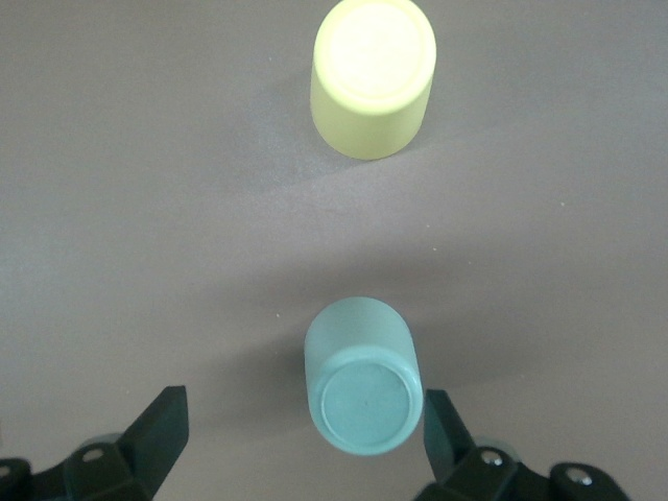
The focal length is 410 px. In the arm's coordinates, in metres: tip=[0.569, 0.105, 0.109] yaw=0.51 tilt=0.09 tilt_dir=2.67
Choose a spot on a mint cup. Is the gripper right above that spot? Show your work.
Mint cup: at (361, 376)
Going straight down, the gripper lands at: (317, 371)
Offset right in the image ~ 0.021 m
Offset up in the image ~ -0.001 m
Image right, in the arm's axes = (cos(yaw), sin(yaw)) = (cos(0.51), sin(0.51)) = (0.873, 0.488)
Image up, in the arm's axes = (-sin(yaw), cos(yaw)) = (-0.488, 0.873)
Move = offset right * image right + offset up * image up = 0.021 * (0.873, 0.488) + (-0.001) * (-0.488, 0.873) = (0.019, 0.009) m
Goal = tip + move = (0.569, 0.105) + (0.019, 0.009) = (0.588, 0.114) m
Length of the move = sqrt(0.019**2 + 0.009**2) = 0.021 m
Lined up (within 0.02 m)? 0.021 >= 0.02, so no
